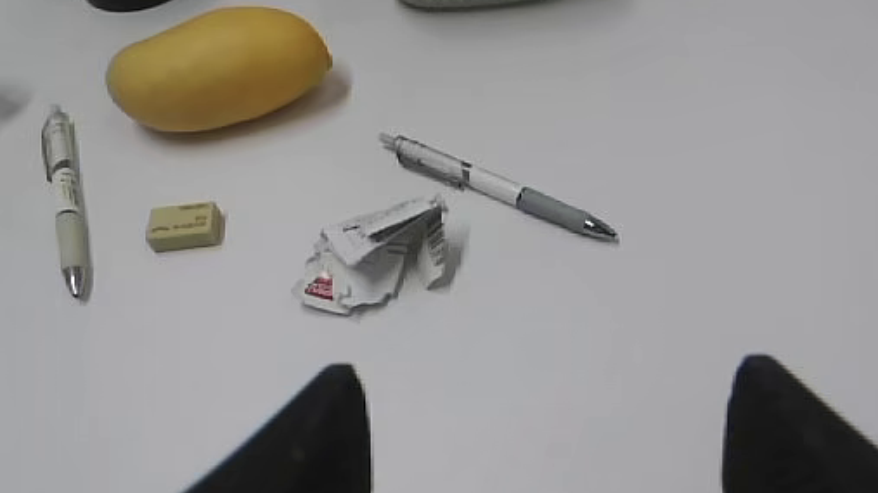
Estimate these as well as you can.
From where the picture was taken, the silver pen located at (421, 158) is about 454 millimeters away.
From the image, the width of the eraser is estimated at 23 millimeters.
